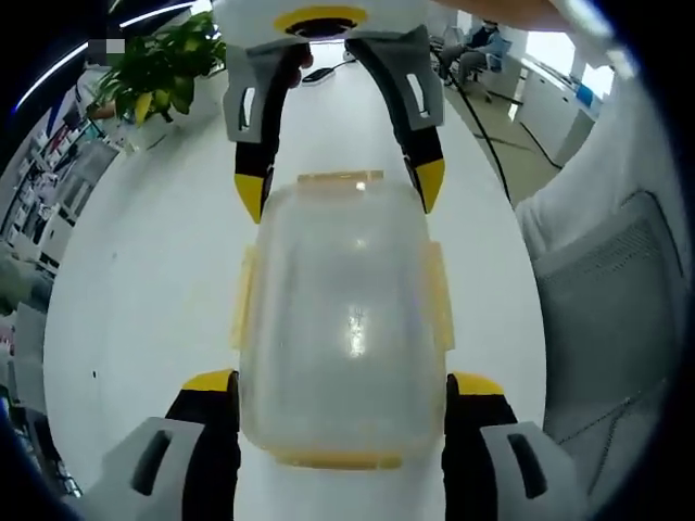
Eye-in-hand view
1. I'm trying to figure out if pixel column 507, row 220 or pixel column 331, row 258 is closer to the camera. Which?
Pixel column 331, row 258 is in front.
2. Does pixel column 501, row 242 appear closer to the camera than pixel column 182, row 147 in this picture?
yes
3. How far does pixel column 182, row 147 sit from pixel column 217, row 334? Round it.
Best guess: 45 centimeters.
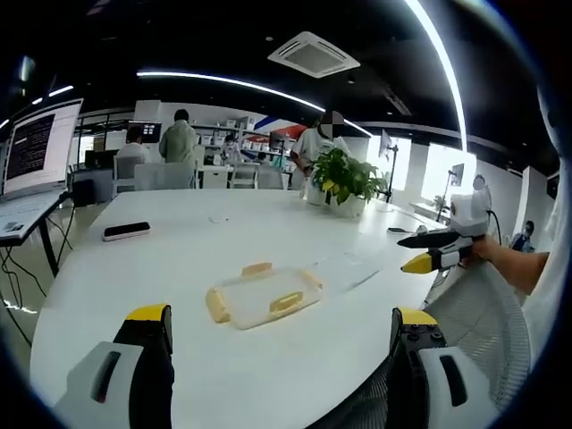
4. I'm trying to figure out if the container at pixel column 263, row 298 or pixel column 293, row 206 is closer to the camera. Which?
The container at pixel column 263, row 298 is in front.
5. Does pixel column 365, row 273 appear closer to the camera than the white table at pixel column 179, row 260 in this picture?
no
6. How far does the white table at pixel column 179, row 260 sit from the container at pixel column 263, row 298? Round it.
Best guess: 20 centimeters.
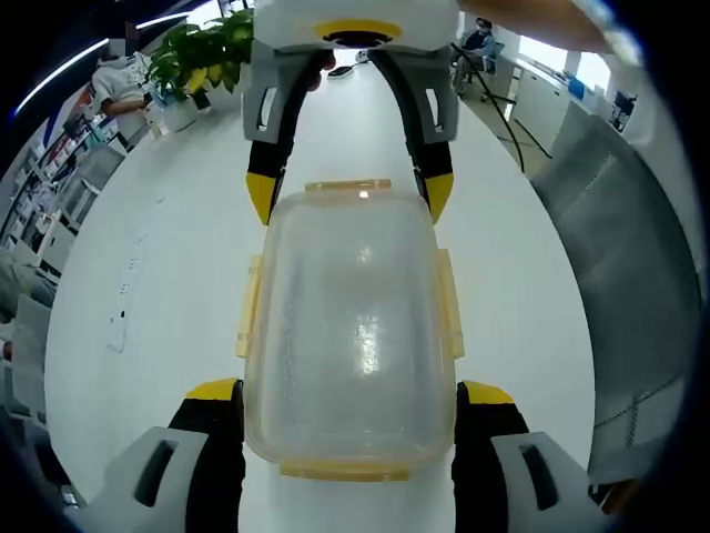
7. I'm trying to figure out if pixel column 394, row 156 or the side latch at pixel column 250, row 307 is closer to the camera. Which?
The side latch at pixel column 250, row 307 is in front.
8. Does the white table at pixel column 166, row 278 appear closer to the camera than pixel column 371, row 91 in this picture?
yes
9. How far does pixel column 452, row 142 sit from the side latch at pixel column 250, row 307? Round it.
Best guess: 35 centimeters.
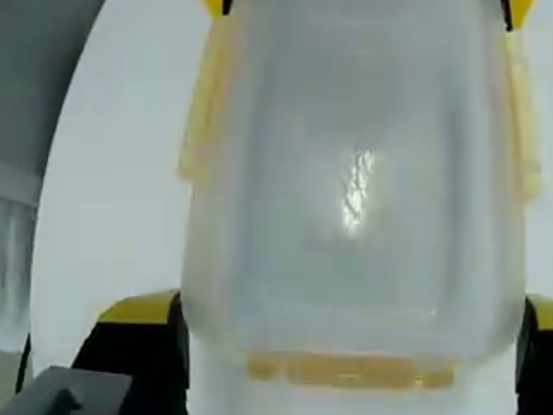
10. Does pixel column 33, row 162 appear closer to the camera than pixel column 152, row 309 in this picture?
no
11. How far does pixel column 164, row 202 sit from pixel column 131, row 164? Round it.
Best guess: 3 centimeters.
